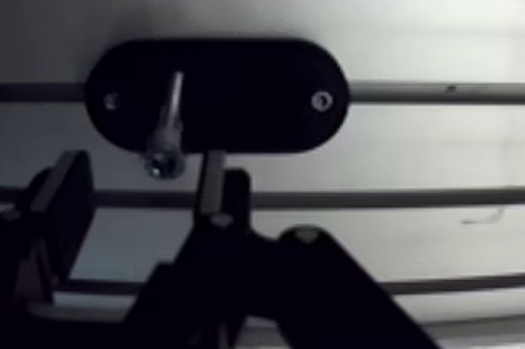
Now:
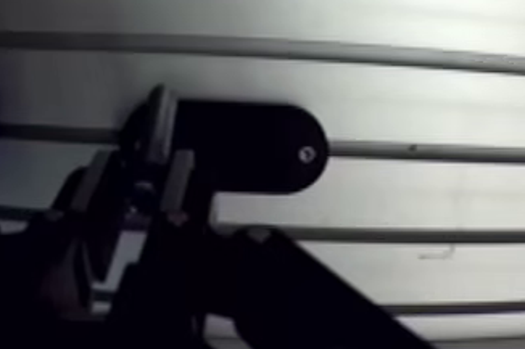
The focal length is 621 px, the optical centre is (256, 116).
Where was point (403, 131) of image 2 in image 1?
[440, 67]
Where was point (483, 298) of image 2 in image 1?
out of view
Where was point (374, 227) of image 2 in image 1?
[407, 188]
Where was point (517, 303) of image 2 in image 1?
out of view
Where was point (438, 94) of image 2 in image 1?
[482, 20]
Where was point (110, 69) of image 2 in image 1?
[69, 8]
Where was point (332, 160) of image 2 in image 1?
[354, 106]
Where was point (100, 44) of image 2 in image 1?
out of view
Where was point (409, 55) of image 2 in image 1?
out of view
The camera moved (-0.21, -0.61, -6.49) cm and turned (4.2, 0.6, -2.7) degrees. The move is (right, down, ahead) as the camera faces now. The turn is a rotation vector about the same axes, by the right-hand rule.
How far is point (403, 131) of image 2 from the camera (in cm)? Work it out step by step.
Same point in image 1: (440, 67)
Lens distortion: too large to triangulate
Depth ≈ 31.2 cm
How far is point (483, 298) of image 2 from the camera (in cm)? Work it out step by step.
Same point in image 1: out of view, so can't triangulate
Depth ≈ 34.3 cm
